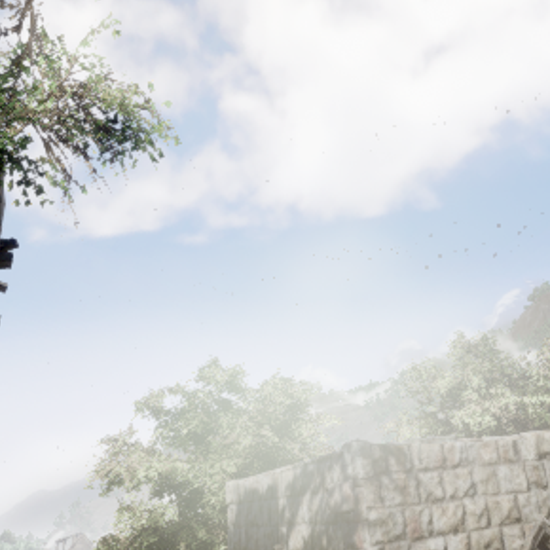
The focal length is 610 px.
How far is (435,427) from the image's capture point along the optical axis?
61.9ft

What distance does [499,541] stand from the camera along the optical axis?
28.6ft

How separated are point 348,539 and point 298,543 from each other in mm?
1715

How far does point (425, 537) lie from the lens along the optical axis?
836 centimetres

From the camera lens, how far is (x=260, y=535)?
11562mm

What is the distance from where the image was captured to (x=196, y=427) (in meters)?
18.3

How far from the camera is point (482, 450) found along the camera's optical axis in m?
9.14

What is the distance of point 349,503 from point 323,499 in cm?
94

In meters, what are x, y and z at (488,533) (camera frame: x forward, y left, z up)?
(8.70, -3.11, -3.65)

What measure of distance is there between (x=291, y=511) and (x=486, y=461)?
10.8 feet

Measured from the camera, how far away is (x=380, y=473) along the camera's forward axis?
8.45 meters

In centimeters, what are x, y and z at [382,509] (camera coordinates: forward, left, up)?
(829, -151, -307)

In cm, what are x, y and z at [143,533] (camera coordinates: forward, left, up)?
(1646, 305, -631)

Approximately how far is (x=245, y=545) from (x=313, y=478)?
343 centimetres

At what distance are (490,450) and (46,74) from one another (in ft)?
26.1

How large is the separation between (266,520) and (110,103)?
7.73m

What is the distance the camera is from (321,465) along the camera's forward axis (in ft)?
31.0

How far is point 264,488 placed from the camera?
456 inches
